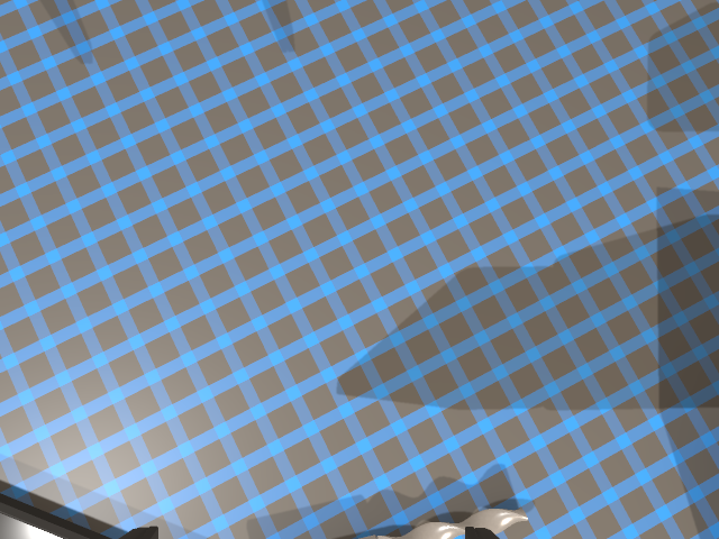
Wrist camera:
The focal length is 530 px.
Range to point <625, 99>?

19.2 centimeters

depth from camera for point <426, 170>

18.6 centimeters

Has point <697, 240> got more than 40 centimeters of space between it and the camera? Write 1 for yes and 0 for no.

0

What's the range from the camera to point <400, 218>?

18.3 centimeters

